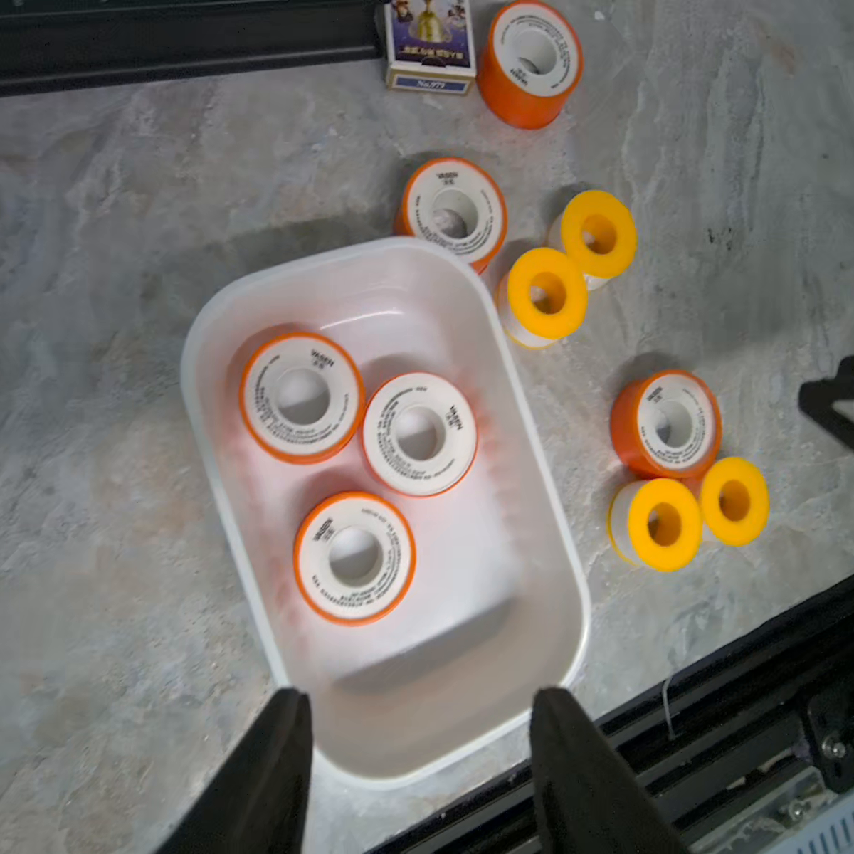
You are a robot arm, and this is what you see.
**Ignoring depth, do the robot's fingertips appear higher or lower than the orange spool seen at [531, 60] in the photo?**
lower

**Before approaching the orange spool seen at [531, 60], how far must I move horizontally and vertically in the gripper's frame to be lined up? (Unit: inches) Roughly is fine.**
3 inches to the right, then 6 inches up

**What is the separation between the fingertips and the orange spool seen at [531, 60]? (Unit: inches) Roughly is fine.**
16 inches

